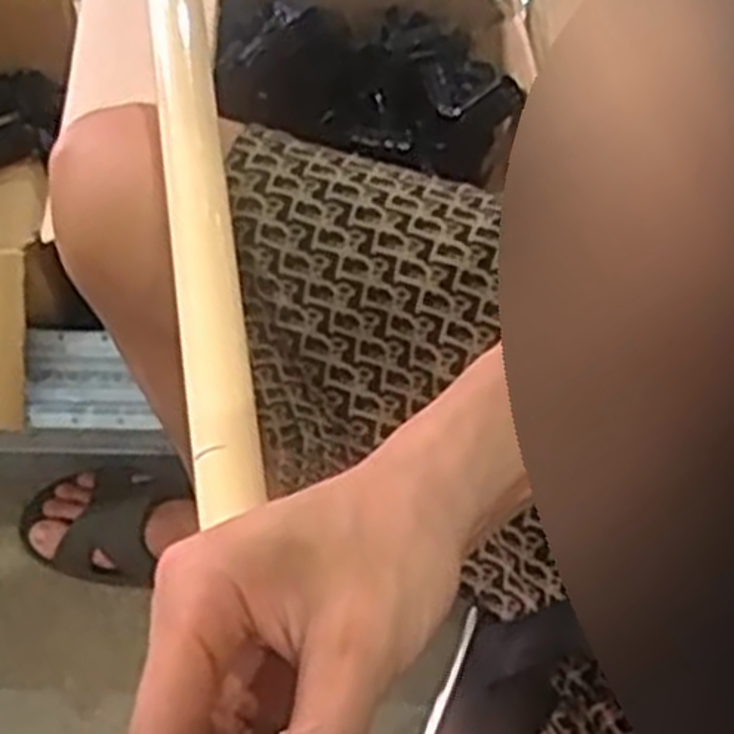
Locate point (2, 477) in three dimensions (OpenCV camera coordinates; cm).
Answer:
(-32.2, 9.8, 98.6)

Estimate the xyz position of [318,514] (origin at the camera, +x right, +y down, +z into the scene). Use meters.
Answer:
(-0.014, 0.041, 0.319)

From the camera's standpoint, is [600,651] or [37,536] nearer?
[600,651]

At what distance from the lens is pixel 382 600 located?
310mm

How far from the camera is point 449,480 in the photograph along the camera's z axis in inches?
13.50

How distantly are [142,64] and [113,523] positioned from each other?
37.3 centimetres

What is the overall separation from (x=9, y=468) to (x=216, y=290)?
574mm

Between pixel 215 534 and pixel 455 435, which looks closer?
pixel 215 534

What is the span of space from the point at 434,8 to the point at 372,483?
77.4 centimetres

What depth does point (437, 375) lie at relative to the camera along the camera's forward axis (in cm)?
51.0

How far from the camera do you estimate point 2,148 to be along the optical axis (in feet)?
3.346

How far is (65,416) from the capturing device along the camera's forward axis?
0.859 m

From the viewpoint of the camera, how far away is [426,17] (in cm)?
101.6

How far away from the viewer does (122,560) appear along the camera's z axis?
928mm

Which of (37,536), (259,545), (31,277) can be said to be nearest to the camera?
(259,545)

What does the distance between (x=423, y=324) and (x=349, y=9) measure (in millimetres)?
574

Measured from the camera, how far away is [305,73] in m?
0.993

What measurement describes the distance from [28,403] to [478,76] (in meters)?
0.473

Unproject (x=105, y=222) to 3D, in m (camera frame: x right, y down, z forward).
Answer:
(-0.124, -0.069, 0.536)

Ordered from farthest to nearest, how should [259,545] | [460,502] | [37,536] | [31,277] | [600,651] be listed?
[37,536] > [31,277] > [600,651] > [460,502] > [259,545]

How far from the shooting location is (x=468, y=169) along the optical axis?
99.5 cm

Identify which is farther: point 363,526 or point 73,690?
point 73,690

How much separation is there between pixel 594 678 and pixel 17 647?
1.965 feet
